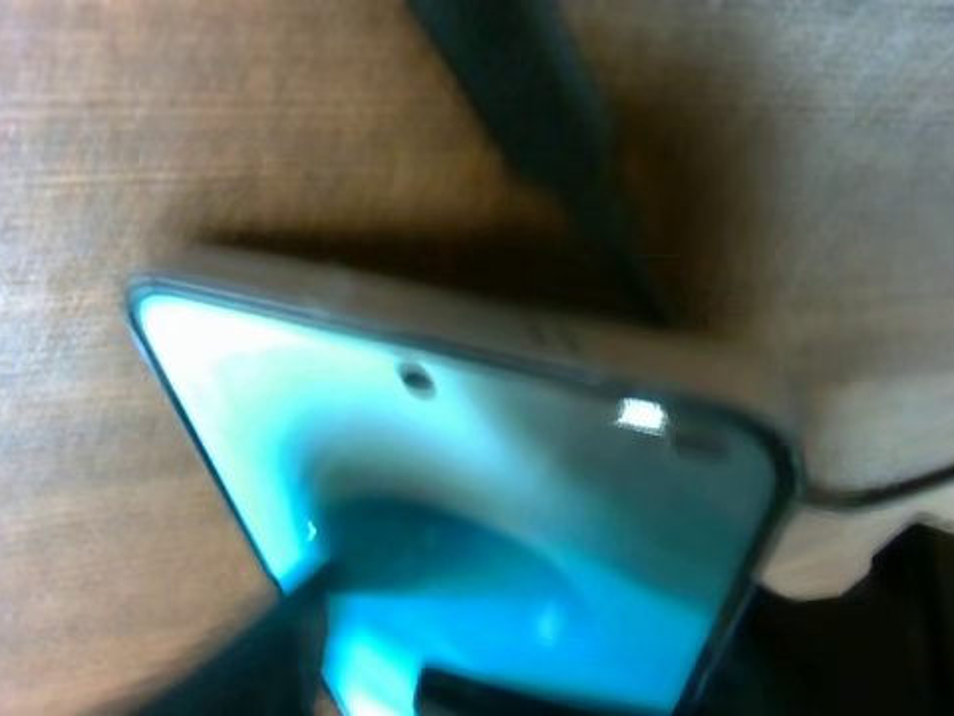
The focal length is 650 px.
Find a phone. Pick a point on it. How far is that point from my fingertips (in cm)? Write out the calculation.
Where the fingertips would meet: at (516, 588), depth ≈ 9.5 cm
Phone: at (527, 458), depth ≈ 6.8 cm
Forward = object depth − fingertip depth = 6.8 − 9.5 = -2.7 cm
Right of the fingertips ≈ 0.1 cm
Down from the fingertips ≈ -2.3 cm
Distance = √(forward² + right² + down²) = √((-2.7)² + 0.1² + (-2.3)²) = 3.5 cm
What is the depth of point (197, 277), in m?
0.07
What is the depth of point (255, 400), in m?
0.07
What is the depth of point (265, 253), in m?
0.07
